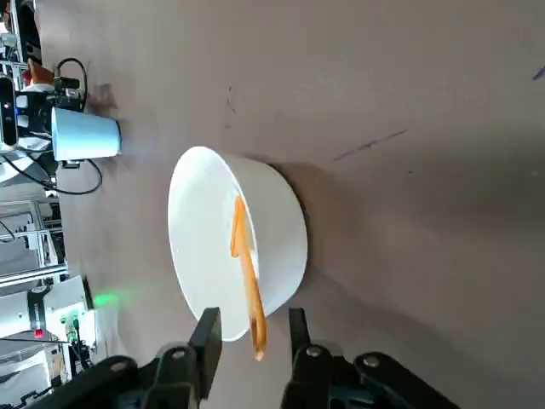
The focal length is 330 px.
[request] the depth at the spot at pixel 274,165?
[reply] 21.6 centimetres
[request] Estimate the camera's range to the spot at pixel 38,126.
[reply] 53.0 centimetres
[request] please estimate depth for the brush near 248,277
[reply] 16.5 centimetres
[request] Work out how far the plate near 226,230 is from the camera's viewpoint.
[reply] 24.7 centimetres
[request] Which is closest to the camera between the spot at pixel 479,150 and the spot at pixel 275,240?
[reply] the spot at pixel 479,150
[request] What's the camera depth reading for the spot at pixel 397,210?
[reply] 15.0 centimetres
